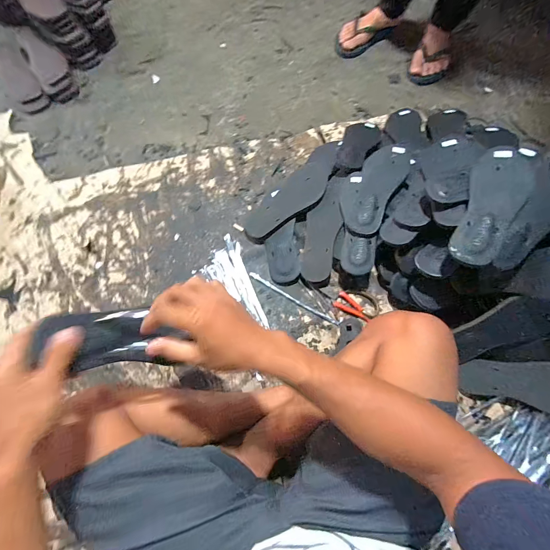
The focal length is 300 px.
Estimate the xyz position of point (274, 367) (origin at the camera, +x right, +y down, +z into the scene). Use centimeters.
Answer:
(-0.1, 9.9, 32.2)

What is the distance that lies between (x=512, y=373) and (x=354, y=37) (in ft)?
3.182

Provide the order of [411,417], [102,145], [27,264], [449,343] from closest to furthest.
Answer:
[411,417]
[449,343]
[27,264]
[102,145]

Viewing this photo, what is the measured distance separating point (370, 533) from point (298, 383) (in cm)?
26.5

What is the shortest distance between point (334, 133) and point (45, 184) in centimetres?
77.4

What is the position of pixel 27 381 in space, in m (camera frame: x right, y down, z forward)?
(-0.247, 0.106, 0.300)

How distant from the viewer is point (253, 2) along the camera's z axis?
3.324 feet

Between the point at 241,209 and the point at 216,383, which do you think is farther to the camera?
the point at 241,209

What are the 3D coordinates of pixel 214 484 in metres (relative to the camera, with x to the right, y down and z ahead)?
(-0.090, 0.309, 0.443)

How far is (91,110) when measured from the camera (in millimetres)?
862

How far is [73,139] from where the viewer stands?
832mm

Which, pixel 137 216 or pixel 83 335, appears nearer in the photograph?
pixel 83 335

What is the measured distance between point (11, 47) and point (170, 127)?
0.574 metres

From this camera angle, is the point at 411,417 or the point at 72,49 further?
the point at 72,49

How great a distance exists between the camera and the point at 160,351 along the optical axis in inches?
13.19

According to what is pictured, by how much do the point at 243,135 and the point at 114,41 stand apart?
536 mm

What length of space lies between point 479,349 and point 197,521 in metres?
0.607

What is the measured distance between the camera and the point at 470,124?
0.825 meters

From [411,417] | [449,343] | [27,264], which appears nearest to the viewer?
[411,417]

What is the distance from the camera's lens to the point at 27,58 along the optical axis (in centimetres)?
89.5

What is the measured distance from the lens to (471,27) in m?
0.855

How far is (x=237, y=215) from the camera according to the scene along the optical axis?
766mm

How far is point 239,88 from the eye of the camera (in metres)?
0.908
